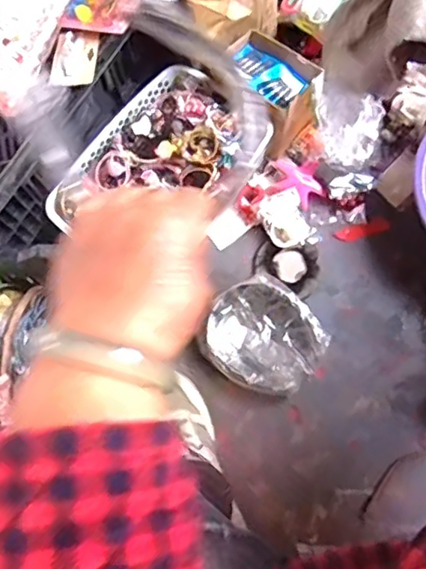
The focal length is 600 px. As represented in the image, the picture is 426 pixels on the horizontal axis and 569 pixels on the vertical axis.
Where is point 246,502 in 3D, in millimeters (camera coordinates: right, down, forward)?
(42, 265, 768)

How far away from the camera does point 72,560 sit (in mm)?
241

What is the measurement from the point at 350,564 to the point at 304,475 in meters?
0.39

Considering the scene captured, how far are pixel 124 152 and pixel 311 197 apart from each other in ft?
0.90

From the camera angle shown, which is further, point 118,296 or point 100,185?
point 100,185

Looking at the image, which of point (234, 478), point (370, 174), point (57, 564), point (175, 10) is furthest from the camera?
point (370, 174)

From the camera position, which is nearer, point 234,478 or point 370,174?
point 234,478

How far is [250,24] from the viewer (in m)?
0.82

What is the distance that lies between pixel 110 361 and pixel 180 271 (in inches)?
2.10

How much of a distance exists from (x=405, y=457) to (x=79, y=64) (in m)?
0.65

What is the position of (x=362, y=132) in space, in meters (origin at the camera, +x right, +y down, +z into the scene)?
(0.216, -0.220, 0.841)

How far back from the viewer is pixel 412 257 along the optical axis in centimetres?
82.3

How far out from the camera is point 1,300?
28.12 inches

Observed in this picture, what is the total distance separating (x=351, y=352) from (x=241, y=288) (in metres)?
0.17

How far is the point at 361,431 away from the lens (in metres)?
0.79

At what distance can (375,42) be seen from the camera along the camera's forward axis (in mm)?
428

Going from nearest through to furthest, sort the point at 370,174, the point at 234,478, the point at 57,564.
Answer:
the point at 57,564
the point at 234,478
the point at 370,174

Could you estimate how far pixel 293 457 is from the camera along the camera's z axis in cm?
78.7

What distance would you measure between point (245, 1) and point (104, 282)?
0.63 metres

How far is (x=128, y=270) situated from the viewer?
0.28 metres

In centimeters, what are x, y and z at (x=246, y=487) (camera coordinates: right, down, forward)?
(4.2, 25.0, 77.6)

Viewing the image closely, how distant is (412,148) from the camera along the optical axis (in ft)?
2.77

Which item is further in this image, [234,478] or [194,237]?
[234,478]
